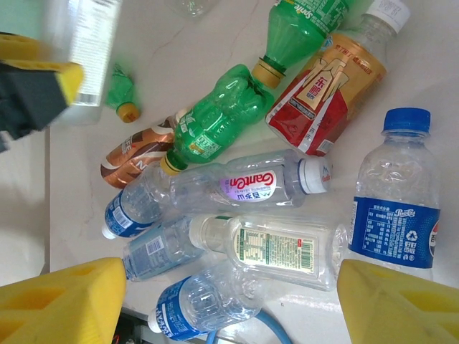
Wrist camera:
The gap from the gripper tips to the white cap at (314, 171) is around 165 millimeters.
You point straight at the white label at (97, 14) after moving 118 millimeters to the left and 86 millimeters up.
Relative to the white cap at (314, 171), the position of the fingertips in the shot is lower.
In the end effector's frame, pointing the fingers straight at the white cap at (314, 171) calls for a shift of 70 millimeters to the right and 35 millimeters down.
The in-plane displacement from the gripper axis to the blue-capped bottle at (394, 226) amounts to 110 millimeters to the right and 45 millimeters down.
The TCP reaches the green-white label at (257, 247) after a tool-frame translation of 23 millimeters to the right, 100 millimeters down and 124 millimeters forward.
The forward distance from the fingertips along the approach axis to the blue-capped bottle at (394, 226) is 84 millimeters.
